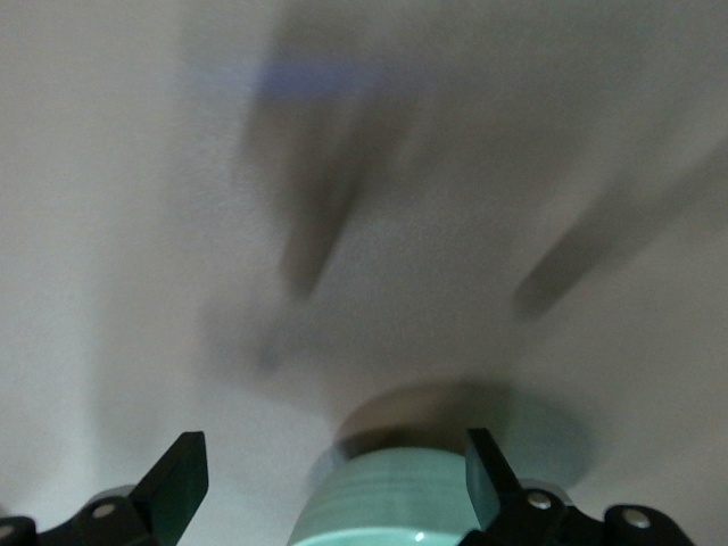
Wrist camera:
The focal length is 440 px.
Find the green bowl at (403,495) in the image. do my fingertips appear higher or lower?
higher

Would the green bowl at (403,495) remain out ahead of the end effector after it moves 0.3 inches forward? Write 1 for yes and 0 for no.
1

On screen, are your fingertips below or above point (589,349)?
below

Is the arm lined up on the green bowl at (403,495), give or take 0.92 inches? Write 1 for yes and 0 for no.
0

